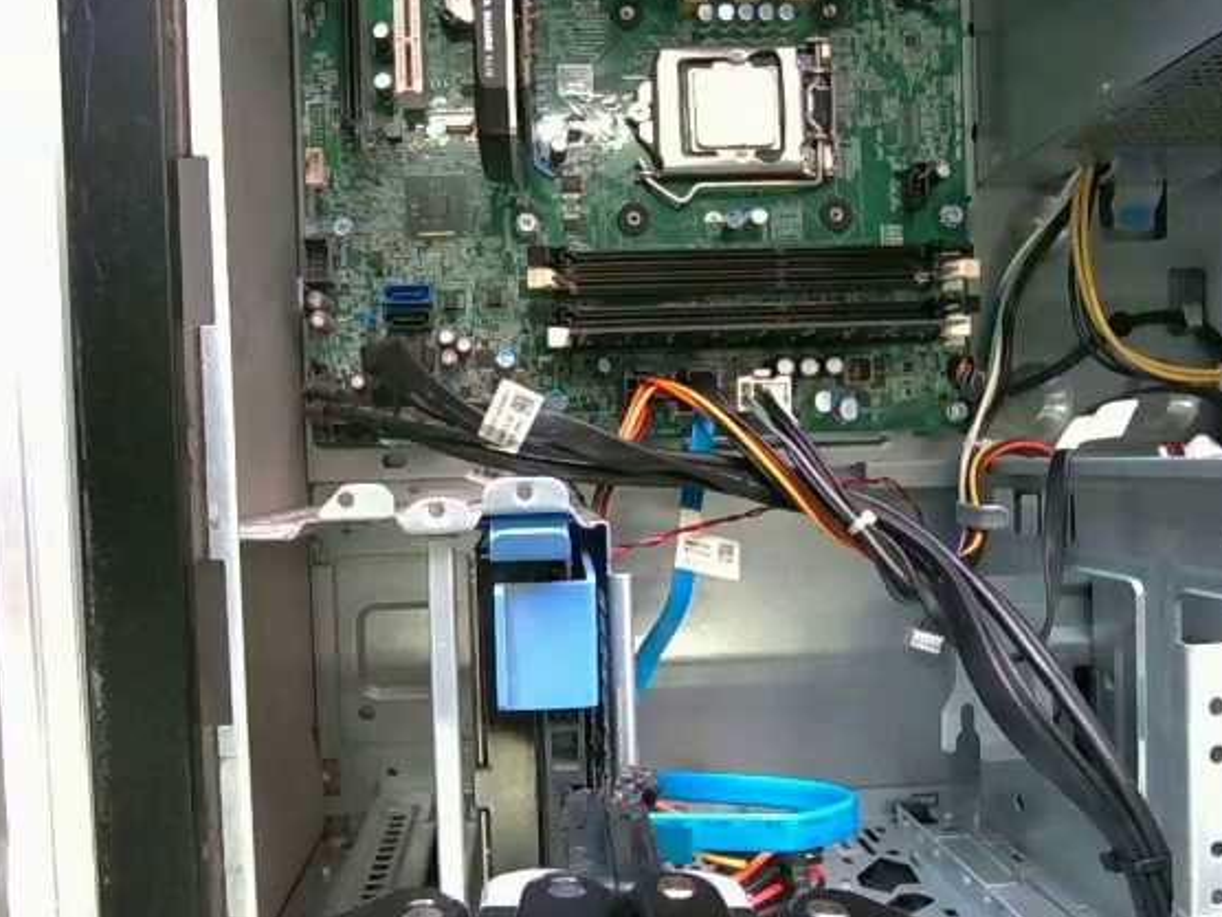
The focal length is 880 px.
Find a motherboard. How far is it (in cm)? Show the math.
Pixel: (598, 170)
Opposite edges: (304, 191), (965, 191)
Size in pixels = 965 - 304 = 661 px
True size ≈ 24.2 cm
Depth = focal length * true size / size in pixels = 880 * 24.2 / 661 = 32.2 cm
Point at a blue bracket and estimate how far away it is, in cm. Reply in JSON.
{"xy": [812, 816], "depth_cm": 18.2}
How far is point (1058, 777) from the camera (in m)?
0.217
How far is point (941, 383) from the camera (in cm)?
32.2
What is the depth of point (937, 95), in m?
0.319
